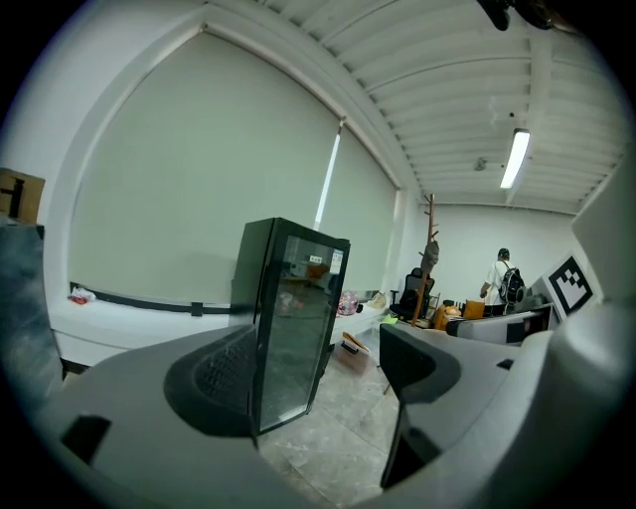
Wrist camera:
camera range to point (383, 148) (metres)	1.80
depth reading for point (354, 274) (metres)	1.91
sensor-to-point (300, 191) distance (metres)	1.22
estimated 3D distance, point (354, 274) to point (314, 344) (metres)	1.38
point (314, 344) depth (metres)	0.62
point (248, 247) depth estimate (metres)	0.60
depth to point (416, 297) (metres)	2.25
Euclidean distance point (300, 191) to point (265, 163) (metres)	0.36
